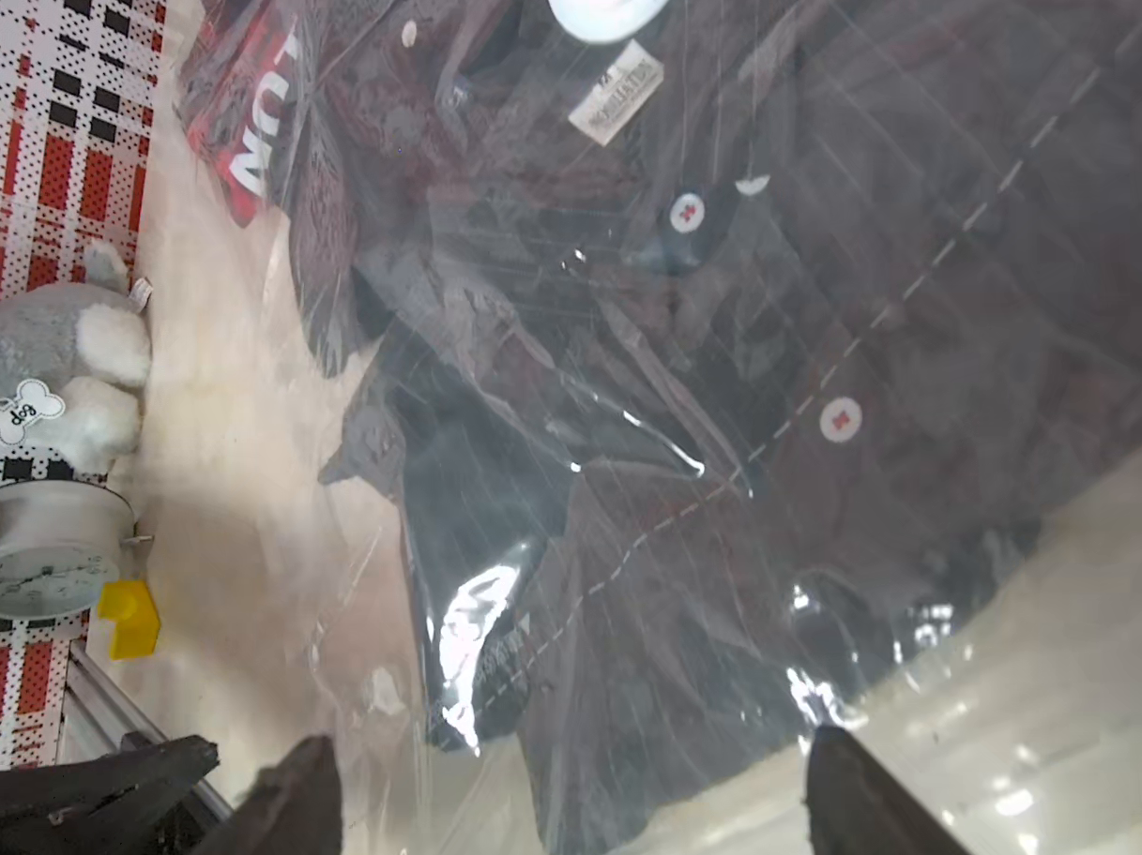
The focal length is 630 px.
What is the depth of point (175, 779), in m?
0.24
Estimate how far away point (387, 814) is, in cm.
30.3
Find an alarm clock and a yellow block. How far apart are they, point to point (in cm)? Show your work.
Alarm clock: at (40, 554), depth ~ 48.4 cm
Yellow block: at (129, 620), depth ~ 50.5 cm
Gap in the image plane ~ 7.6 cm
Depth gap = 50.5 - 48.4 = 2.1 cm
Total distance = sqrt(gap in the image plane**2 + depth gap**2) = sqrt(7.6**2 + 2.1**2) = 7.9 cm
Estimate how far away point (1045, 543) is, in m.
0.15
